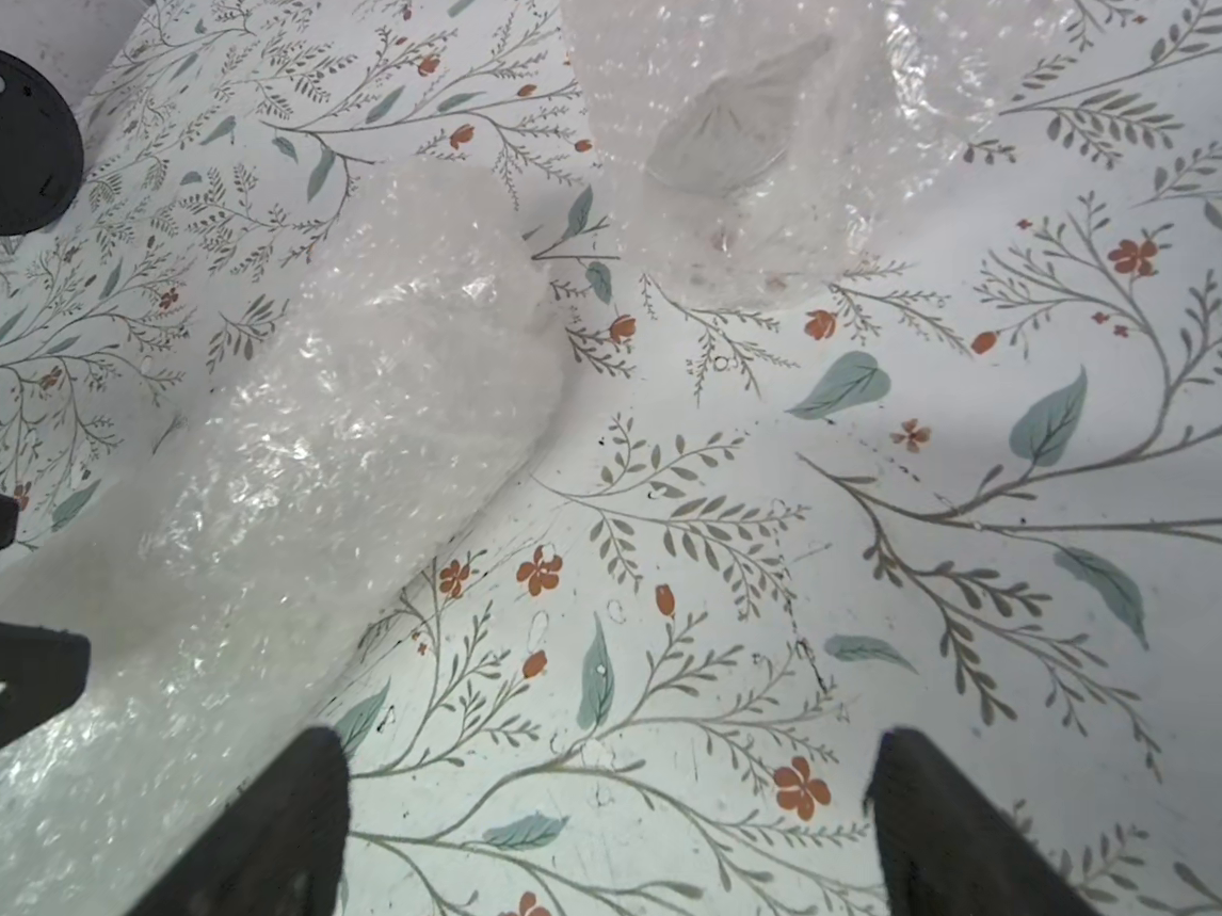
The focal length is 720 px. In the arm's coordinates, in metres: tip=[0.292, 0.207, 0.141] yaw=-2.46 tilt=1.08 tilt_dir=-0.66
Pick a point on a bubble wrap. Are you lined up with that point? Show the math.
Bubble wrap: at (225, 573)
Where the gripper would land if lowered straight down: (802, 818)
Gap right in the image ≈ -0.159 m
Gap up in the image ≈ 0.061 m
Image right, in the arm's axes = (cos(yaw), sin(yaw)) = (cos(-2.46), sin(-2.46)) = (-0.777, -0.630)
Image up, in the arm's axes = (-sin(yaw), cos(yaw)) = (0.630, -0.777)
Move = gap right · image right + gap up · image up = -0.159 · (-0.777, -0.630) + 0.061 · (0.630, -0.777) = (0.162, 0.053) m
Goal = tip + move = (0.292, 0.207) + (0.162, 0.053) = (0.454, 0.260) m
Distance to move = √(0.162² + 0.053²) = 0.170 m
Lined up (within 0.02 m)? 0.170 ≥ 0.02, so no
